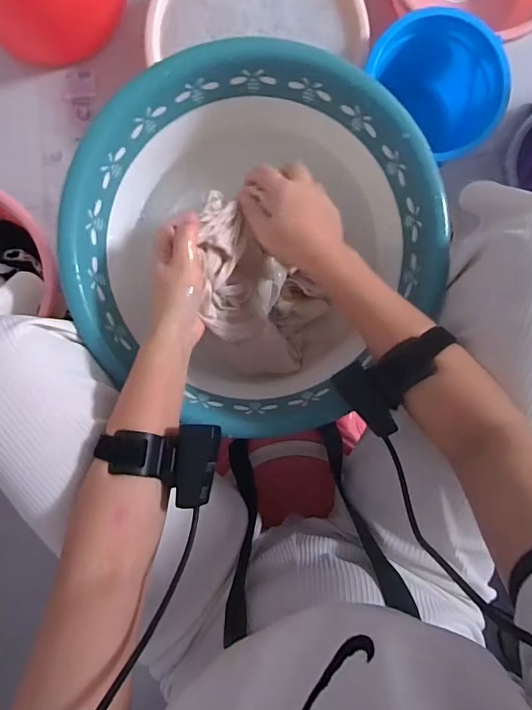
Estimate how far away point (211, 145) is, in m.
0.438
